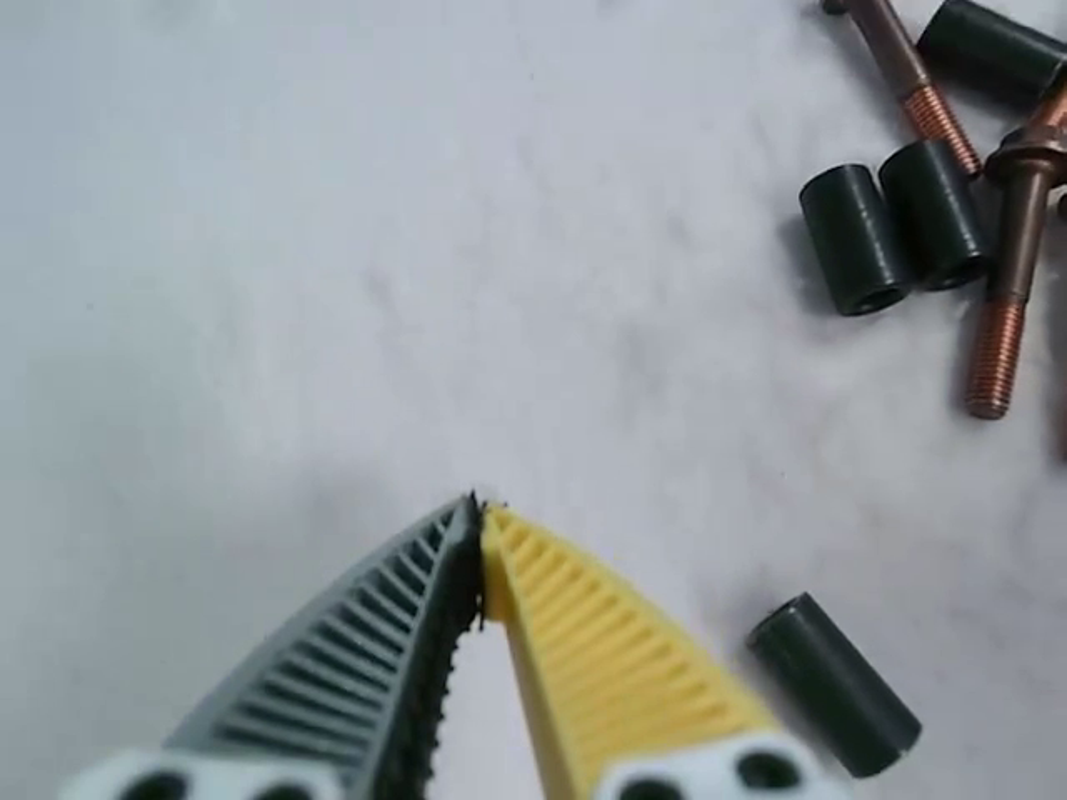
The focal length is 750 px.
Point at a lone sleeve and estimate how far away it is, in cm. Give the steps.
Pixel: (829, 684)
Opposite edges: (803, 714), (865, 660)
Apparent size = √((865 − 803)² + (714 − 660)²) = 82 px
Physical size ≈ 1.7 cm
Distance from the camera = focal length × physical size ÷ apparent size = 750 × 1.7 ÷ 82 = 15.5 cm
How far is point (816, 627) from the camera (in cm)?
15.7
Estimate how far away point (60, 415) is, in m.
0.210
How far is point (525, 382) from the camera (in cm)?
19.6
